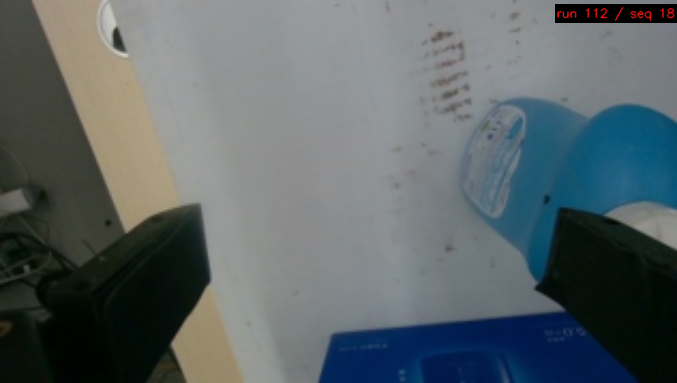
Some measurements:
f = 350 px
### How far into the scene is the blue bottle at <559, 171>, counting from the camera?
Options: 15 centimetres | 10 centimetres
15 centimetres

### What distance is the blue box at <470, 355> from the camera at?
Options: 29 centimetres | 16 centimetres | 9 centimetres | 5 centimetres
29 centimetres

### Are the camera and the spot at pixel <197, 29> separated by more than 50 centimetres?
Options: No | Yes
No

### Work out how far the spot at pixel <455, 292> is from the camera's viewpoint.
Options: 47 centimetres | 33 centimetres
33 centimetres

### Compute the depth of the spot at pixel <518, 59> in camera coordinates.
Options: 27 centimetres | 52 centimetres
27 centimetres

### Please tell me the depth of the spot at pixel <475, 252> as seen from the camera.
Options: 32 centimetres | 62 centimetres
32 centimetres

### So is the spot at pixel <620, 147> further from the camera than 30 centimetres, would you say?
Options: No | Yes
No

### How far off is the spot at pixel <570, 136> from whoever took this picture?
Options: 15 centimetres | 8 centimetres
15 centimetres

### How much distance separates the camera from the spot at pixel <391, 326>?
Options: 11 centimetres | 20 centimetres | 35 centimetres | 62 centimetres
35 centimetres

